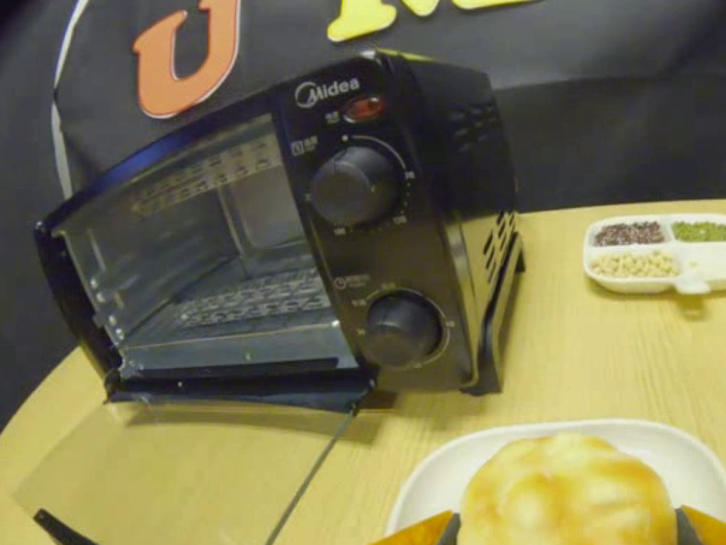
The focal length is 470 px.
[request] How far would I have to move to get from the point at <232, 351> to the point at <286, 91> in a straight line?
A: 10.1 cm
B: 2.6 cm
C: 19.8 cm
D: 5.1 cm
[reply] C
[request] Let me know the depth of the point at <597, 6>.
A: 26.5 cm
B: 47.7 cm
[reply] B
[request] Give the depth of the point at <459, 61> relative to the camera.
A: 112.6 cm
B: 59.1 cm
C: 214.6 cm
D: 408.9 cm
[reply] B
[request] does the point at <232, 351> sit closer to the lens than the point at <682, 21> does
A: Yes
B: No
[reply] A
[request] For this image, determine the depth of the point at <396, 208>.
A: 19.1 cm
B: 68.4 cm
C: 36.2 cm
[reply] A
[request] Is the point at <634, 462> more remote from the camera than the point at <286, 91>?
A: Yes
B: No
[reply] B
